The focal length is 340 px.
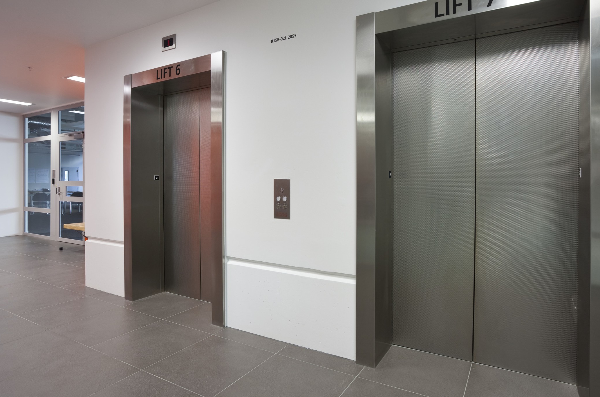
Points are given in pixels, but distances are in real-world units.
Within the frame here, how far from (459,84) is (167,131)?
11.8 feet

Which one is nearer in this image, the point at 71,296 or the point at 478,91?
the point at 478,91

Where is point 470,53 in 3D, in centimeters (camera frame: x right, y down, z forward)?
(136, -116, 258)

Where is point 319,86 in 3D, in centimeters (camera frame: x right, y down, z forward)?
(17, -96, 287)

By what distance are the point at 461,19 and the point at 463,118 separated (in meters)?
0.74

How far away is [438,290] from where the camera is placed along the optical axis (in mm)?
2805

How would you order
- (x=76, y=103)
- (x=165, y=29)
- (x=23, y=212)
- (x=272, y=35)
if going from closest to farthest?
(x=272, y=35)
(x=165, y=29)
(x=76, y=103)
(x=23, y=212)

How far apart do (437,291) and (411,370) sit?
639 mm

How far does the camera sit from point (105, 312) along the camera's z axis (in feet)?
13.1

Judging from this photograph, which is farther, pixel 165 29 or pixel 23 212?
pixel 23 212

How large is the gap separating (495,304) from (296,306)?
1626mm

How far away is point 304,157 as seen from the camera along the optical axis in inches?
118

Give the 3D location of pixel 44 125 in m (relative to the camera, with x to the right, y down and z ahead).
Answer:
(-6.70, -1.94, 9.32)

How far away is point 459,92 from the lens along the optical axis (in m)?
2.64

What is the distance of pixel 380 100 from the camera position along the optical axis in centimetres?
267

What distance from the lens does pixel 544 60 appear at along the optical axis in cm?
233

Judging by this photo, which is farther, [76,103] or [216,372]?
[76,103]

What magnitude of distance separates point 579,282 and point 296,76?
2.68 meters

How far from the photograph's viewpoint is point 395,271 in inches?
117

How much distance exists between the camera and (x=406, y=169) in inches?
114

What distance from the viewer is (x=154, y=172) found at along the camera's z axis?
453cm

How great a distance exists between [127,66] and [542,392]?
17.0 ft

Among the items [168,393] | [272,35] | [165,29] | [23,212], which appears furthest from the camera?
[23,212]
